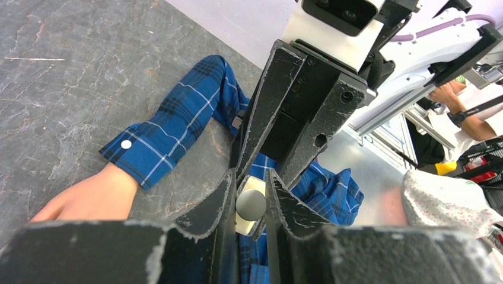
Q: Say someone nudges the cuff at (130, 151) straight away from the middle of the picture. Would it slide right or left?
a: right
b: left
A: b
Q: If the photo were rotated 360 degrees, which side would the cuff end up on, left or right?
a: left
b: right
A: a
